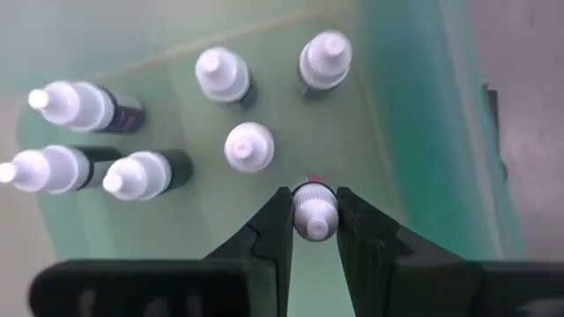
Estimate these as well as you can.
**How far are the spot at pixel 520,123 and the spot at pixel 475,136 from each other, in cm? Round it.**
I'd say 2 cm.

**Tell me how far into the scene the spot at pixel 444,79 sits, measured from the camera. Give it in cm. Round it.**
Looks like 13 cm.

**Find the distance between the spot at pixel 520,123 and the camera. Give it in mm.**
It's 129 mm away.

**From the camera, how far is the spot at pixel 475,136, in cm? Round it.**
Depth: 13 cm.

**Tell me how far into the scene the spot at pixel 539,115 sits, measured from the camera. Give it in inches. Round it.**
The spot at pixel 539,115 sits about 5 in away.

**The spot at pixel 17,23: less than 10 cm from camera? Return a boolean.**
False

